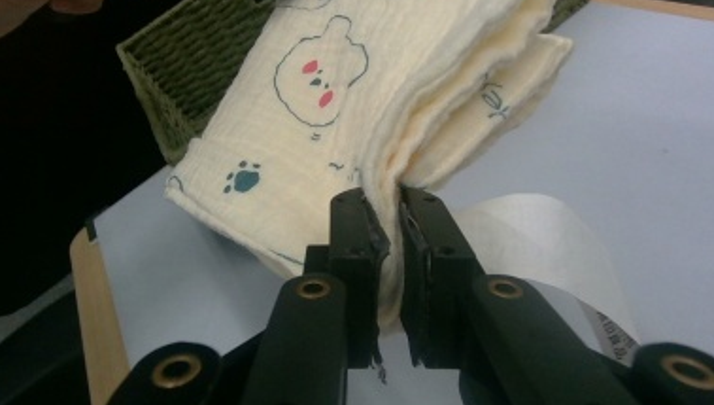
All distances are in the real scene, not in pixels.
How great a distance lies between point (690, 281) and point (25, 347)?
55.7 centimetres

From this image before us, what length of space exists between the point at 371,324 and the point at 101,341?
36.5cm

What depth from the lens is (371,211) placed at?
0.104 m

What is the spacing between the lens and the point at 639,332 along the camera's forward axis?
21.2 centimetres

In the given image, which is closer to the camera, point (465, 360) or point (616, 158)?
point (465, 360)

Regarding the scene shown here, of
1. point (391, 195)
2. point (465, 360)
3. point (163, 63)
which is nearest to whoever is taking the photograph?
point (465, 360)

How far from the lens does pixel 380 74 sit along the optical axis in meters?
0.139

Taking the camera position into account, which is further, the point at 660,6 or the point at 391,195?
the point at 660,6

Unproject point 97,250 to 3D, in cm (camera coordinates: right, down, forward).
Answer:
(-27.7, 5.1, 42.8)

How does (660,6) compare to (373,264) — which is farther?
(660,6)

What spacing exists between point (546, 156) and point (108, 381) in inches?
14.84

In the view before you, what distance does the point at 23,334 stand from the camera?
423mm

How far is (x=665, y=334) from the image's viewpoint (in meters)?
0.207

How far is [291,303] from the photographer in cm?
6.7

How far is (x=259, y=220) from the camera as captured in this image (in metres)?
0.132

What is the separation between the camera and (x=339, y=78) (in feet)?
0.515

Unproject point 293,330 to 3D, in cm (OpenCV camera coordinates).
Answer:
(-0.9, 1.9, 6.1)

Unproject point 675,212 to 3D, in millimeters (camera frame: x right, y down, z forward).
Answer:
(184, 6, 241)

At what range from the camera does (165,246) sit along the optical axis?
374 millimetres

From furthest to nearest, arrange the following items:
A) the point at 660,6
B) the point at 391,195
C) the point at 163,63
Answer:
the point at 163,63 → the point at 660,6 → the point at 391,195

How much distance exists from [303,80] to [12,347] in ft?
1.529

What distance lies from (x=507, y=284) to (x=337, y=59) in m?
0.119

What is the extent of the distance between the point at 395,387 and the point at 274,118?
166mm
